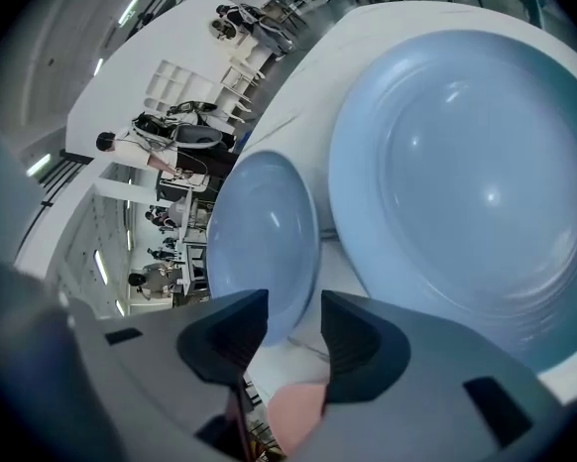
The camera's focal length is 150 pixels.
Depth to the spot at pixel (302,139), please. 7.0 inches.
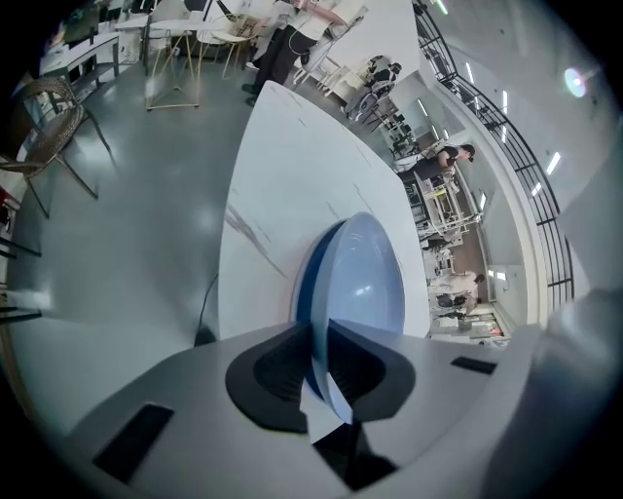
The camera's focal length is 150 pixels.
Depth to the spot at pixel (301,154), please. 9.1 inches.
